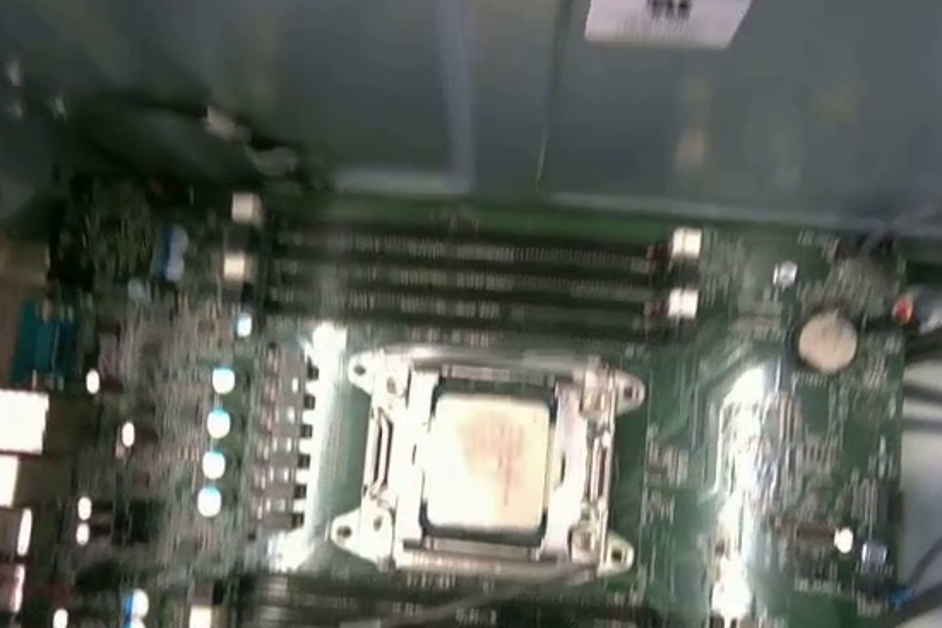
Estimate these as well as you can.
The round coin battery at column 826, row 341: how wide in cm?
It measures about 2.2 cm.
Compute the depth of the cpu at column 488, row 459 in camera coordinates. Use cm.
The depth is 23.0 cm.
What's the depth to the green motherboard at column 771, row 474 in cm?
The depth is 23.8 cm.
